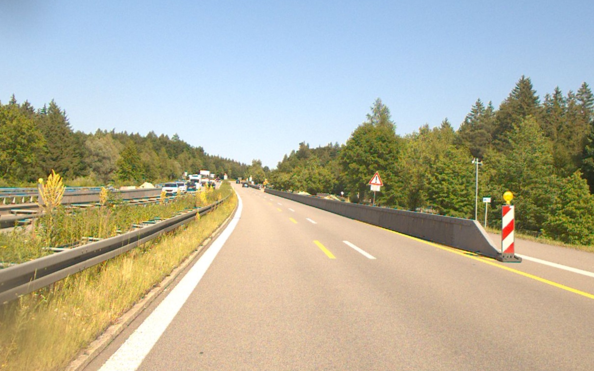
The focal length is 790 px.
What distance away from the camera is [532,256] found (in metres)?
18.4

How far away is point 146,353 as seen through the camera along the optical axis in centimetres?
743

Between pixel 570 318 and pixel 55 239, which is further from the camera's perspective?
pixel 55 239

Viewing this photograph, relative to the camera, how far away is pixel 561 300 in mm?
11061

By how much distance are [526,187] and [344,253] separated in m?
23.2

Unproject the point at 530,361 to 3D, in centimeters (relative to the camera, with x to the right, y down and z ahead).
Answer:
(211, 152, 716)

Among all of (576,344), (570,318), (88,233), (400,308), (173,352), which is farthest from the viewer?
(88,233)

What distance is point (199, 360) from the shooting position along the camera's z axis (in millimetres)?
7046

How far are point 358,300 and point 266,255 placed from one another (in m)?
7.46

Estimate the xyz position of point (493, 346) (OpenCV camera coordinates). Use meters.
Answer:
(1.93, 1.51, 7.78)

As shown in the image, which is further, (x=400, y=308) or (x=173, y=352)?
(x=400, y=308)

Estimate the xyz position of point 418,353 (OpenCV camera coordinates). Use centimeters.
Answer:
(115, 152, 750)

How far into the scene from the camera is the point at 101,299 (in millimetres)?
8025

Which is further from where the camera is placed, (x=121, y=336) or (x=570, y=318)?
(x=570, y=318)

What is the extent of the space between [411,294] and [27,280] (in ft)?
19.3

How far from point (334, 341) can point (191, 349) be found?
1473 mm

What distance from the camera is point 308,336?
27.1 ft

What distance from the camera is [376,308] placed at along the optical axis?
10.3m

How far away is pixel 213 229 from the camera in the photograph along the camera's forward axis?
25.0 meters

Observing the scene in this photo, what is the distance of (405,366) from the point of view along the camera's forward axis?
22.7 ft

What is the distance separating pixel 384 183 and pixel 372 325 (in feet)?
182

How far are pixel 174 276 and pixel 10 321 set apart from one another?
20.3 ft

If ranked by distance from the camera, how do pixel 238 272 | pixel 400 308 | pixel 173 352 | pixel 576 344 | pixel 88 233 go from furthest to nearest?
1. pixel 238 272
2. pixel 88 233
3. pixel 400 308
4. pixel 576 344
5. pixel 173 352
